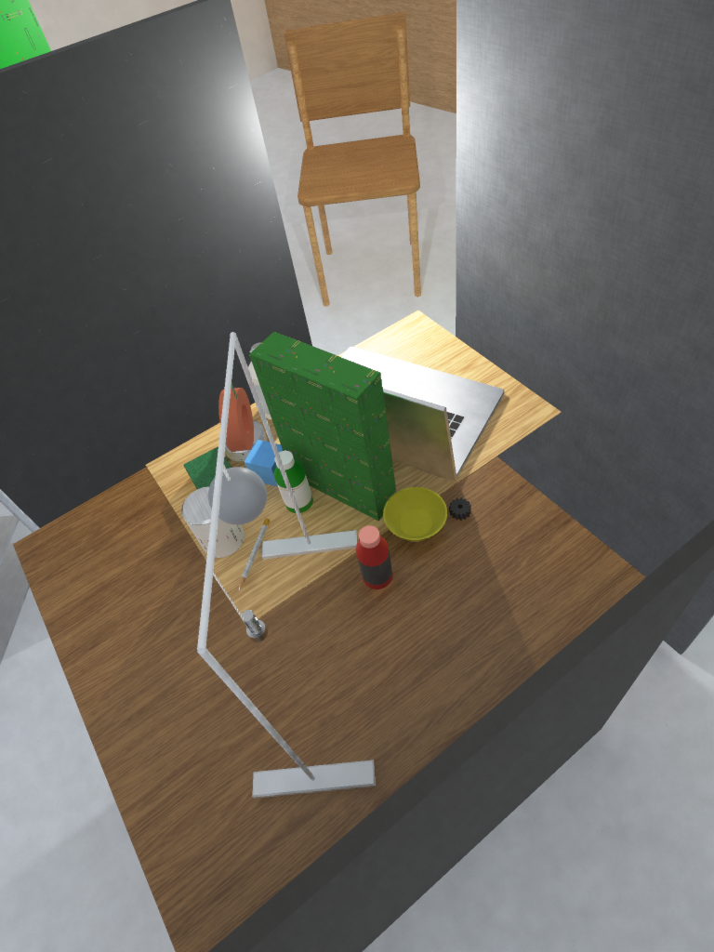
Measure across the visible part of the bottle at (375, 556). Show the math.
Real size ~ 4.6 cm
Opposite edges: (358, 561), (389, 553)
Size in pixels = sqrt((389 - 358)**2 + (561 - 553)**2) = 32 px
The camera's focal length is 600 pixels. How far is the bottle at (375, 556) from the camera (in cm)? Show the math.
Distance from the camera = focal length * real size / size in pixels = 600 * 4.6 / 32 = 86.2 cm
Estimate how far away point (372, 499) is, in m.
0.974
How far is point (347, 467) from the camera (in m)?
0.944
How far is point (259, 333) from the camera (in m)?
1.464
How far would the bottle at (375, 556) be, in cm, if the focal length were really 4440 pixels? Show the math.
Distance from the camera = focal length * real size / size in pixels = 4440 * 4.6 / 32 = 638.2 cm
